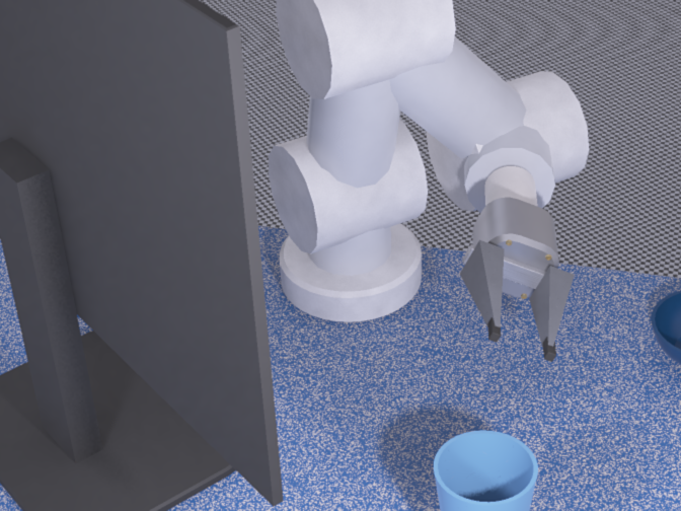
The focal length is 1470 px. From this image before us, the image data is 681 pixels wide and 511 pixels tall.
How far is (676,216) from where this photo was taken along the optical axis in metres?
2.704

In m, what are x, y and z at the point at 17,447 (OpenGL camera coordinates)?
(-0.260, -0.155, -1.180)

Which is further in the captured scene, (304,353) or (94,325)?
(304,353)

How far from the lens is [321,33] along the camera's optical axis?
109.2 centimetres

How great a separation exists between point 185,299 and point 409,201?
396mm

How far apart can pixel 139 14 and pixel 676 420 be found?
0.607 metres

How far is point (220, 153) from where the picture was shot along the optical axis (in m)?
0.788

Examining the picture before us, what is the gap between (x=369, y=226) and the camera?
4.148 feet

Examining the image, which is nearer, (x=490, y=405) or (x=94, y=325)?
(x=94, y=325)

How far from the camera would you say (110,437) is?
3.888 feet

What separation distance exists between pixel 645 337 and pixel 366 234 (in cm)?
25.7

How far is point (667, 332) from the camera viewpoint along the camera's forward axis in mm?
1259

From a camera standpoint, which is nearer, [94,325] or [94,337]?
[94,325]

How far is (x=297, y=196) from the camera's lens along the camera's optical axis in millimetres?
1253

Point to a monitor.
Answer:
(102, 238)

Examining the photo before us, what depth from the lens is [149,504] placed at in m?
1.125

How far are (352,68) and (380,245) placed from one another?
23.5 centimetres

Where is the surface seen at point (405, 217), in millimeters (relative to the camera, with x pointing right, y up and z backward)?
(57, 33, -1285)
